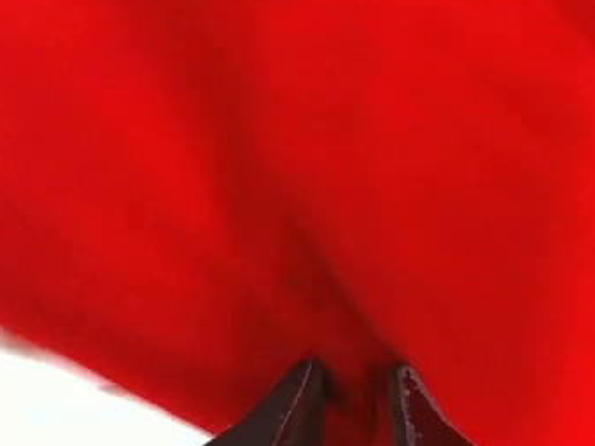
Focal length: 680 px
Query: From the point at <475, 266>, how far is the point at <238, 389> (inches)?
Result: 2.2 inches
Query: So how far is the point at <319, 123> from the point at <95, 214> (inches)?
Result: 1.9 inches
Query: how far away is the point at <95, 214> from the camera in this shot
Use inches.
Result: 5.5 inches
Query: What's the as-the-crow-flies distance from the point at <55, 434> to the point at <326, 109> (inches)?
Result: 3.7 inches
